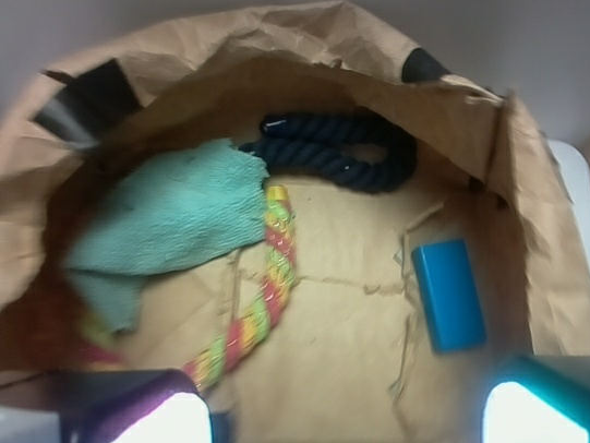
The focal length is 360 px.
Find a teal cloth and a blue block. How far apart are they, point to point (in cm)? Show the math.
Teal cloth: at (190, 206), depth ≈ 19.7 cm
Blue block: at (442, 263), depth ≈ 21.4 cm
Difference in the image plane ≈ 14.7 cm
Depth difference = 21.4 − 19.7 = 1.7 cm
Distance = √(difference in the image plane² + depth difference²) = √(14.7² + 1.7²) = 14.8 cm
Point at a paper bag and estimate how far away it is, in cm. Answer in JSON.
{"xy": [360, 421], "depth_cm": 20.6}
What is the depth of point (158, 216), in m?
0.19
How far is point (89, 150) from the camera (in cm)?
13.5
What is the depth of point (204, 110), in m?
0.20
